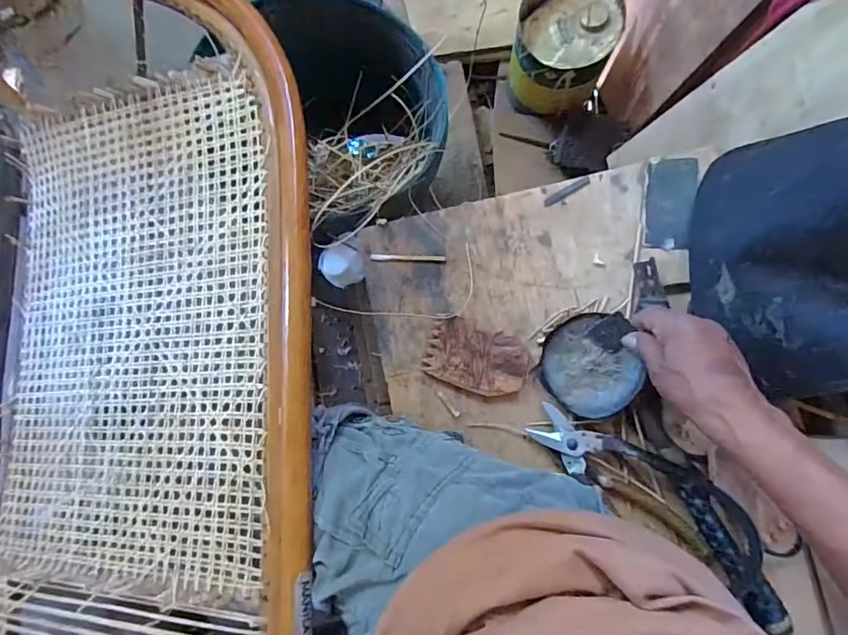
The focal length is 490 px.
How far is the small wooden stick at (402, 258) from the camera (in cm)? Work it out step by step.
Opposite edges: (369, 257), (446, 260)
Actual span: about 8.4 cm
Span in the image = sqrt((446 - 369)^2 + (260 - 257)^2) = 77 px
Depth = focal length * actual span / span in the image = 490 * 8.4 / 77 = 53.5 cm
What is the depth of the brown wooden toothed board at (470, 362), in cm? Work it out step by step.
Opposite edges: (426, 340), (527, 376)
Actual span: about 11.0 cm
Span in the image = sqrt((527 - 426)^2 + (376 - 340)^2) = 107 px
Depth = focal length * actual span / span in the image = 490 * 11.0 / 107 = 50.4 cm
